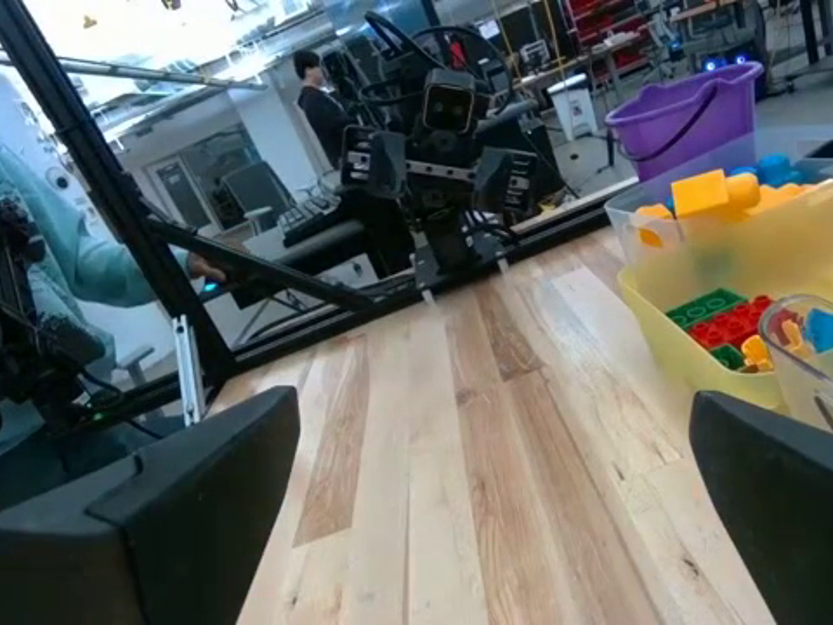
**Question:** Would moving the gripper 5 inches in its pointing direction leave it still before the green block seen at (719, 301)? Write 1 for yes and 0 for no.
**Answer:** 1

**Question:** Please say if the green block seen at (719, 301) is on the left or right of the tool.
**Answer:** Right

